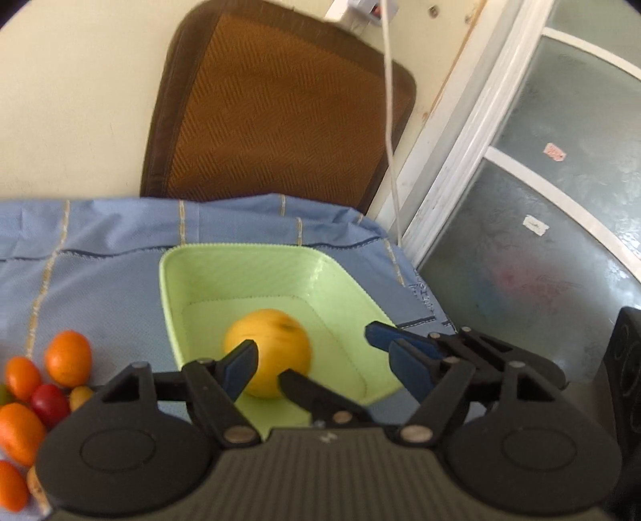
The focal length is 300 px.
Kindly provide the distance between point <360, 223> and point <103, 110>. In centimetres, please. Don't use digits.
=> Forty-three centimetres
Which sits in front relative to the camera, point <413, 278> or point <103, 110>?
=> Point <103, 110>
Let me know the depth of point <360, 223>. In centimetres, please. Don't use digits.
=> Fifty-one centimetres
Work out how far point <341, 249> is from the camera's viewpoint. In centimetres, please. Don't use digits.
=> Forty-five centimetres
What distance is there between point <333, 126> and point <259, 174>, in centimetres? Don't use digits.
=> Twelve centimetres
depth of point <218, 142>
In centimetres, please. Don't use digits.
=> Thirty-two centimetres
